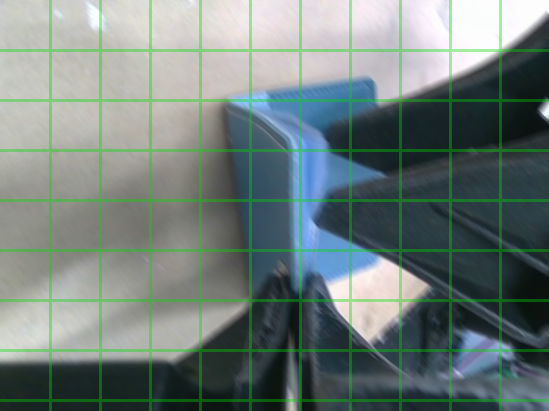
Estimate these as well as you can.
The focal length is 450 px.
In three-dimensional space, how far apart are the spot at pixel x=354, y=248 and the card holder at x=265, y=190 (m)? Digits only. 0.086
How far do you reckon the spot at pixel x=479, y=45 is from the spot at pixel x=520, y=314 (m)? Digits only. 0.325
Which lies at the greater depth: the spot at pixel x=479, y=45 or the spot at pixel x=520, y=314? spot at pixel x=479, y=45
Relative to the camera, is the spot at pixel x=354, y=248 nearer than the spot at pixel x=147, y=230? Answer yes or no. No
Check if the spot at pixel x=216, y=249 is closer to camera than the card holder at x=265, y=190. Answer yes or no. No
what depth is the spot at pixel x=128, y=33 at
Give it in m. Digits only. 0.153
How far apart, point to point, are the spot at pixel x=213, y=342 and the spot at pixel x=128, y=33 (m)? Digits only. 0.111
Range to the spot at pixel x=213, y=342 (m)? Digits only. 0.089
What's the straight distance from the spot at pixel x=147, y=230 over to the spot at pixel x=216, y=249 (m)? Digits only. 0.037
